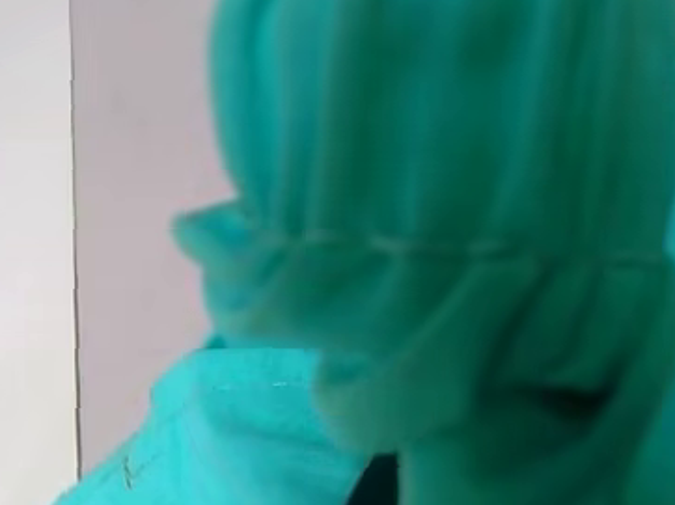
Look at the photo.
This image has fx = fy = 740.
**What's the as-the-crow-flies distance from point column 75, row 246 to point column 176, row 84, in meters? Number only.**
0.082

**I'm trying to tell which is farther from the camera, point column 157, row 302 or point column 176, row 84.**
point column 176, row 84

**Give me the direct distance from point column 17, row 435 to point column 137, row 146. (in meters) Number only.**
0.126

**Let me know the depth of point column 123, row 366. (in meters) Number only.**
0.272

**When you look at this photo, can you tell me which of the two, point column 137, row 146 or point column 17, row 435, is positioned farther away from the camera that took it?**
point column 137, row 146

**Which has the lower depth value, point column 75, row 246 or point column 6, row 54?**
point column 75, row 246

